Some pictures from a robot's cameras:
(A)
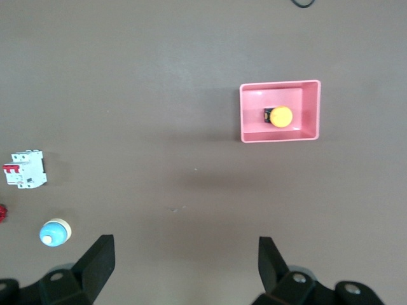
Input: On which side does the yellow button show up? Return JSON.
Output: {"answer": "right"}
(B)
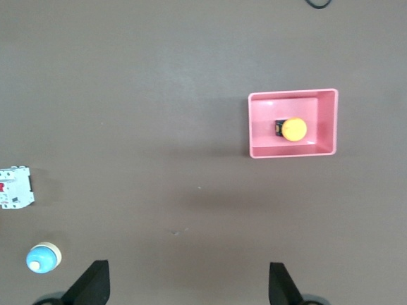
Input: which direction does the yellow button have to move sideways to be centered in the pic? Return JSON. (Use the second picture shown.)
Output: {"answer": "left"}
